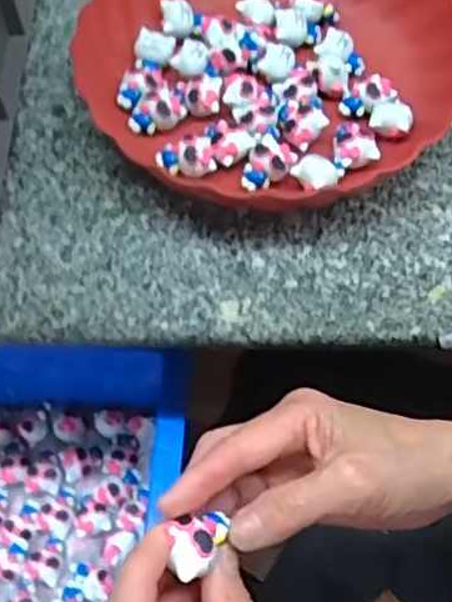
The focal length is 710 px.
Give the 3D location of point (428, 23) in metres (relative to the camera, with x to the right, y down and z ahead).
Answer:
(0.134, -0.184, 0.459)

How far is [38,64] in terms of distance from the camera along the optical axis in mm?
503

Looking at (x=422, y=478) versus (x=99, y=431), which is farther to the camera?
(x=99, y=431)

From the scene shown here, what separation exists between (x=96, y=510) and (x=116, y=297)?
0.204 metres

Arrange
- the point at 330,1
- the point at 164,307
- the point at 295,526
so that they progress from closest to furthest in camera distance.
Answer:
the point at 295,526 → the point at 164,307 → the point at 330,1

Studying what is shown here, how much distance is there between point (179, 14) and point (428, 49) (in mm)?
173

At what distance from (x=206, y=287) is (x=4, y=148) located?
167 millimetres

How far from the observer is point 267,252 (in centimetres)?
41.8

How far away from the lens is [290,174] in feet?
1.405

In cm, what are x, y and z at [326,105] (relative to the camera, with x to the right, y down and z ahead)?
(6.8, -13.1, 46.8)

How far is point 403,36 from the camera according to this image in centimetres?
48.0

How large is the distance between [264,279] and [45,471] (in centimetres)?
25.3

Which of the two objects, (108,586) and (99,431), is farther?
(99,431)

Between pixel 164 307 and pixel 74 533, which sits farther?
pixel 74 533

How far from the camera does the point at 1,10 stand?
1.575 ft

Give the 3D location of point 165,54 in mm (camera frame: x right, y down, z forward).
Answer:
(-41, -168, 481)

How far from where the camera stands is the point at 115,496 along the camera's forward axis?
0.541 m

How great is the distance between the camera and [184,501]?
302 millimetres

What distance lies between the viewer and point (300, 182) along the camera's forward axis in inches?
16.82

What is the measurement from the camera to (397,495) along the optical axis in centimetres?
30.4

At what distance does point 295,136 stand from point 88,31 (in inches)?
6.00

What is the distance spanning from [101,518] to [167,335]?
20.5 centimetres

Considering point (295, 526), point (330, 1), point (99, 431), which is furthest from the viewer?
point (99, 431)
